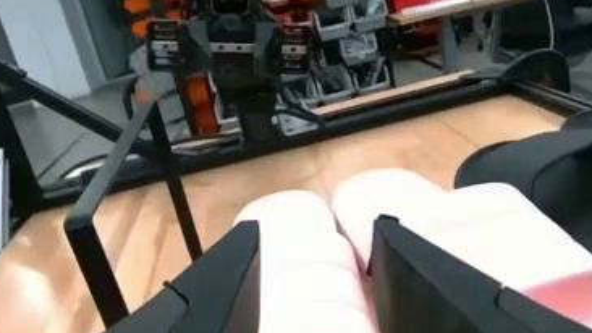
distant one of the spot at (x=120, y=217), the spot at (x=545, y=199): spot at (x=120, y=217)
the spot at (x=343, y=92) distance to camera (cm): 242.5
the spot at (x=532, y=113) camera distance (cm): 67.5
